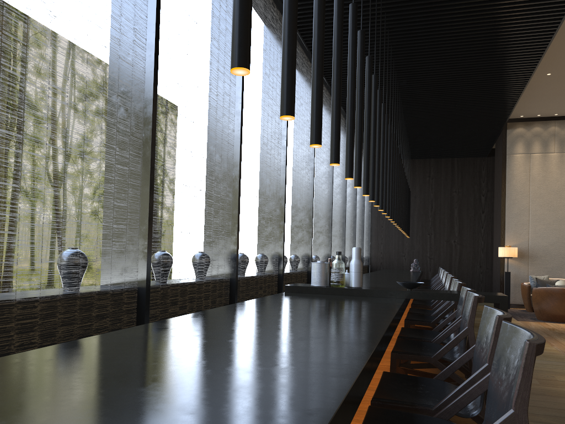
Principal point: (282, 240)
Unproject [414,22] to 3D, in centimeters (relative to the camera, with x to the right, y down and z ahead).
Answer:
(164, -271, 606)

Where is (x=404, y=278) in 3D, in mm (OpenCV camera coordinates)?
(1940, 599, 7787)

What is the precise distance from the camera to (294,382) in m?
1.25

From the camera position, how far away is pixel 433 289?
27.3 ft

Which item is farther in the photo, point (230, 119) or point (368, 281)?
point (368, 281)

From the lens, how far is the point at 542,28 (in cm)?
611

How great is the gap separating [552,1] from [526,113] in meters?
5.43

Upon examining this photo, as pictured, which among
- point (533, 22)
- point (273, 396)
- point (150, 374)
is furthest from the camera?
point (533, 22)

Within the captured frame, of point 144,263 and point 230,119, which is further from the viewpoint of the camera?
point 230,119

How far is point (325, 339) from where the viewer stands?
191cm

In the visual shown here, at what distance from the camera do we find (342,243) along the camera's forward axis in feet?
33.8

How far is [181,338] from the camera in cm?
183

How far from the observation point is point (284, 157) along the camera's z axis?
237 inches

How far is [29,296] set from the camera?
2274mm

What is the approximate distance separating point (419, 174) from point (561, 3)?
349 inches

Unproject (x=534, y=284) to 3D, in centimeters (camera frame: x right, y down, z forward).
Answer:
(523, 89, 1012)

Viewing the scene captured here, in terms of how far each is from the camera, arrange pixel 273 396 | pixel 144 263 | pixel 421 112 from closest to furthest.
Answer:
1. pixel 273 396
2. pixel 144 263
3. pixel 421 112

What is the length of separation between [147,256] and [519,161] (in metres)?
9.95

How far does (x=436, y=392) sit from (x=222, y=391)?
128cm

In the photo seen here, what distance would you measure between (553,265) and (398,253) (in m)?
4.58

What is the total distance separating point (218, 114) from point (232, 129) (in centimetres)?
21

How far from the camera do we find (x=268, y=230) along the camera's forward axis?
604cm

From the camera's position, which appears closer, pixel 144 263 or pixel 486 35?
pixel 144 263
